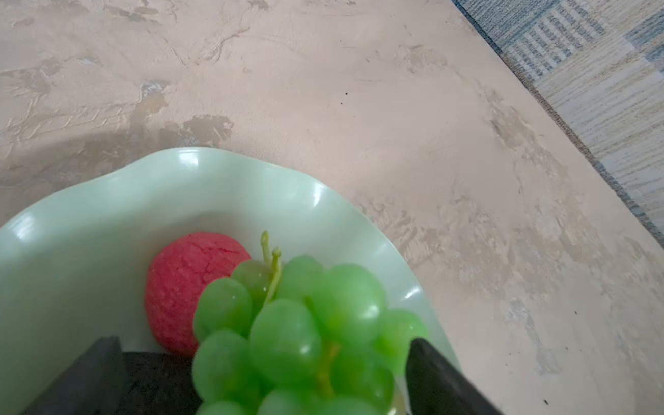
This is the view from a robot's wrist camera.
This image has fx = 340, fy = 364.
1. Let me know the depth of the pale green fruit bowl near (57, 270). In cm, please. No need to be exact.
13 centimetres
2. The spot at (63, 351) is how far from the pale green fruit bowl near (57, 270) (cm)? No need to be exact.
4 centimetres
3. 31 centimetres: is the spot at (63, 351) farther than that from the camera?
no
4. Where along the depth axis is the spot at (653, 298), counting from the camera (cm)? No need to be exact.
46 centimetres
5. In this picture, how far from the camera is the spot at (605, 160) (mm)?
584 millimetres
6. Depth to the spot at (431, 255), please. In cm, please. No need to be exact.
31 centimetres
